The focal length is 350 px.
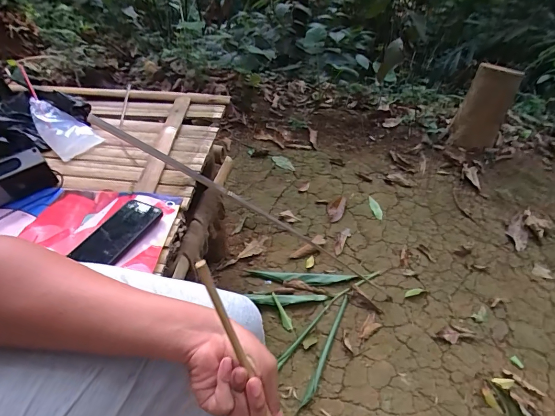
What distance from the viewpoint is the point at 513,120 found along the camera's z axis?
1726 millimetres

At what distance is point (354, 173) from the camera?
1.47 m

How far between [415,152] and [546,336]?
865mm

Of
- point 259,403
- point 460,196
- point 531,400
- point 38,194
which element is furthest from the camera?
point 460,196

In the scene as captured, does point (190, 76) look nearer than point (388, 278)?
No

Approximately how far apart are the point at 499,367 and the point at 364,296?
1.344 feet

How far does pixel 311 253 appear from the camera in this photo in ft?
3.85

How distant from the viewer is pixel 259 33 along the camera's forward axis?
2393 mm

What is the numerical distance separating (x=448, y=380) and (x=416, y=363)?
0.09m

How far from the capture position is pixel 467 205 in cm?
134.8

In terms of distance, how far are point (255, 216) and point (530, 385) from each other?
0.96 metres

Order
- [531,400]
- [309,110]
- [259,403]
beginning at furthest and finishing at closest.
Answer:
[309,110]
[531,400]
[259,403]

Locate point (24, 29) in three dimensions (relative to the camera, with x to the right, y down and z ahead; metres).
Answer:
(-1.195, -0.842, 1.802)

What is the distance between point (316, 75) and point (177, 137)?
4.622ft

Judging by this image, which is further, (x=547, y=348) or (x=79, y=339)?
(x=547, y=348)

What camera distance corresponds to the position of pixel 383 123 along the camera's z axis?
1.66 metres

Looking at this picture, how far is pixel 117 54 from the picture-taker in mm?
2150

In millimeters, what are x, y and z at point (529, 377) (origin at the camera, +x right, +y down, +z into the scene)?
(685, 461, 901)

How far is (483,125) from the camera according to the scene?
5.044ft

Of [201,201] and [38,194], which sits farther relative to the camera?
[201,201]

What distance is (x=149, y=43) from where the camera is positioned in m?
2.33

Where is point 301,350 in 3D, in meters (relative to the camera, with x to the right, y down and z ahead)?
(0.068, 0.387, 0.939)

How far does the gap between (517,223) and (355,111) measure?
871 millimetres
